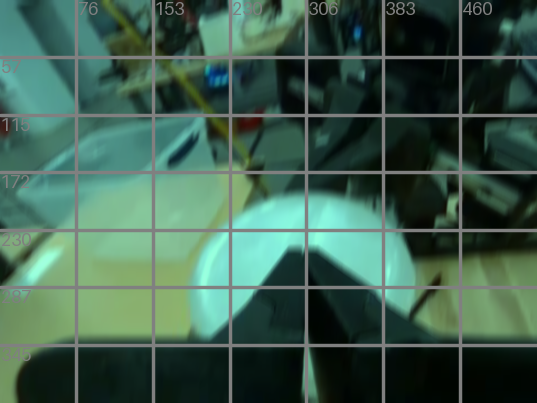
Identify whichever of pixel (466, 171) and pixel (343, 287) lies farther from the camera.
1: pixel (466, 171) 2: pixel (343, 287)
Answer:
1
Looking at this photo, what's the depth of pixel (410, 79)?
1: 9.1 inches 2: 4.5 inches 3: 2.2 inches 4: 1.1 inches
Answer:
1
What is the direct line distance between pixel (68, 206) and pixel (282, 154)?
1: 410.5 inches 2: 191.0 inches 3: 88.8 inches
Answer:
3
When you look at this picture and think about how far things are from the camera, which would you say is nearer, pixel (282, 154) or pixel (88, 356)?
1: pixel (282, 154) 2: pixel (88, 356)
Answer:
2
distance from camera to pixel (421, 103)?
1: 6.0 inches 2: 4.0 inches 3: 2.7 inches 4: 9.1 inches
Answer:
4
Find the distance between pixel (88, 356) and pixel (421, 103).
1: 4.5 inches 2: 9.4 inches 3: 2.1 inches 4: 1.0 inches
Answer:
2
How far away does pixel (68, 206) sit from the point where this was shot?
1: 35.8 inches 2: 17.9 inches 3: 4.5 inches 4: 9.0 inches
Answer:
1
